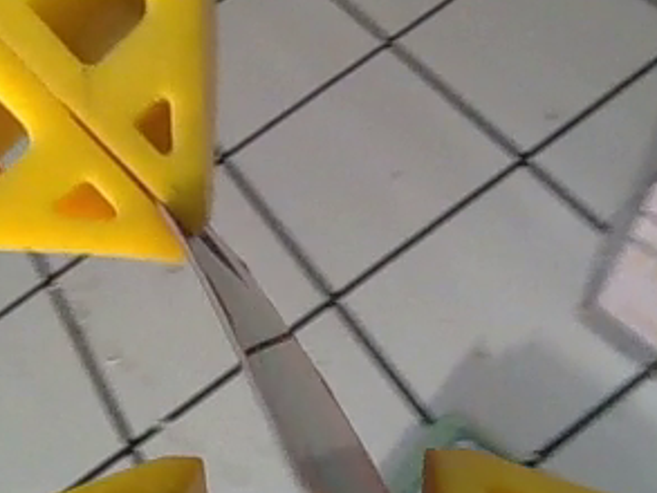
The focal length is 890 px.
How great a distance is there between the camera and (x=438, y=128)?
0.398 m

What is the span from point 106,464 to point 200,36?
29.1cm

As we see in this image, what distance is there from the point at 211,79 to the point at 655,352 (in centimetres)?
26.0

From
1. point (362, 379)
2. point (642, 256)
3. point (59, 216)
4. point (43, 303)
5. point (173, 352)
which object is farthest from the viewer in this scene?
point (43, 303)

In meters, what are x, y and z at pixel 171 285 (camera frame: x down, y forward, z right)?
(0.017, 0.394, -0.070)

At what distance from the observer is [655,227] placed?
0.991 feet

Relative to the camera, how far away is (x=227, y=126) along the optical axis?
433 mm

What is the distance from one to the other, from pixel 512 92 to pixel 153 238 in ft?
1.045

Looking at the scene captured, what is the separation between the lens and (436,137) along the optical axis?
1.297 ft

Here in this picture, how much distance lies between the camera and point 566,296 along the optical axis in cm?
34.1

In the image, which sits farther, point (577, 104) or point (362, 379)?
point (577, 104)

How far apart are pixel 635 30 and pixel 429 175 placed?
4.56 inches

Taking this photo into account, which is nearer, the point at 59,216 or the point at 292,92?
the point at 59,216

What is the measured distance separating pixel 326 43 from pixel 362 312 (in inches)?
6.07

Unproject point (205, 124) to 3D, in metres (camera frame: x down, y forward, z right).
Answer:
(-0.014, 0.101, -0.014)

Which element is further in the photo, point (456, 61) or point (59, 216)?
point (456, 61)

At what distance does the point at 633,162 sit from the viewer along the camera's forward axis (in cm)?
36.3

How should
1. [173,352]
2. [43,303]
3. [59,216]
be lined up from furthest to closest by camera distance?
[43,303]
[173,352]
[59,216]

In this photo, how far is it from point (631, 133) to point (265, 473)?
7.94 inches

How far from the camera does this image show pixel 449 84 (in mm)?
409

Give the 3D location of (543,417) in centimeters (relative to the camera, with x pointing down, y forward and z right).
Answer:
(6.0, 32.1, 7.6)

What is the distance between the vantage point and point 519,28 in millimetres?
415

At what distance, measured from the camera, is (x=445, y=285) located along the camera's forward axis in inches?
14.07
